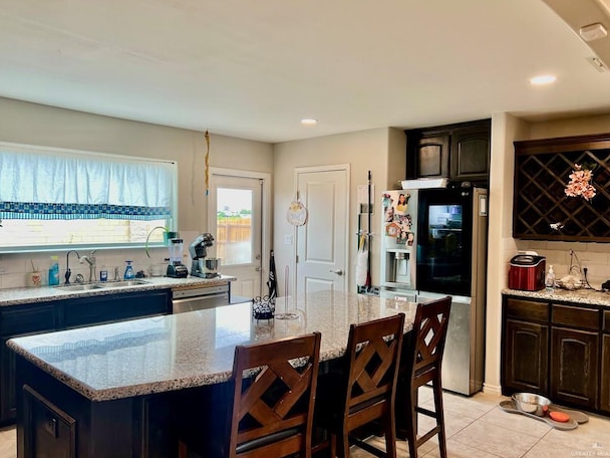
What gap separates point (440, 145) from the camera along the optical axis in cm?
455

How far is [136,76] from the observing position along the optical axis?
2.99m

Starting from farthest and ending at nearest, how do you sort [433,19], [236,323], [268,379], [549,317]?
[549,317] > [236,323] > [433,19] > [268,379]

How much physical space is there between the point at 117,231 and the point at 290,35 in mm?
2893

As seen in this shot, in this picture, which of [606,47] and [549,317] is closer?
[606,47]

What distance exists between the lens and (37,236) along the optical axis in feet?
12.6

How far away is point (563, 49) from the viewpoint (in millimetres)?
2435

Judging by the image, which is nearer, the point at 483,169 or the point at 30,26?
the point at 30,26

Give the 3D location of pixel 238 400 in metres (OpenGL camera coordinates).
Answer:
(-0.24, -0.61, -1.61)

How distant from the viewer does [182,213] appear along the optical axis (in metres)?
4.80

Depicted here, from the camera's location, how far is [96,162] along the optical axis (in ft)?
13.7

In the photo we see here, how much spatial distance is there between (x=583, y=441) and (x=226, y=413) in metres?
2.68

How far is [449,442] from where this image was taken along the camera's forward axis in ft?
10.1

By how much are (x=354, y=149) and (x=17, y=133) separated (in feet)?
10.1

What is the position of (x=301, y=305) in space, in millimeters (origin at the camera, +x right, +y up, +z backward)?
(-24, -518, -3062)

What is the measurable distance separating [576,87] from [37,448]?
381 cm

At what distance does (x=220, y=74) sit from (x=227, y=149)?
2295 mm

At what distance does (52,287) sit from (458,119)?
382cm

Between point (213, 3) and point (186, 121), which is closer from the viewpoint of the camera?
point (213, 3)

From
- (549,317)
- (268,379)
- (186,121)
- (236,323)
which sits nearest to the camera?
(268,379)

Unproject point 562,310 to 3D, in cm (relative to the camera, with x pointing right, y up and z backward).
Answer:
(206, -65, -361)

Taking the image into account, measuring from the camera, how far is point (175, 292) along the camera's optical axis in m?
4.04

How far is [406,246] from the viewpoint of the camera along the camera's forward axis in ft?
13.7
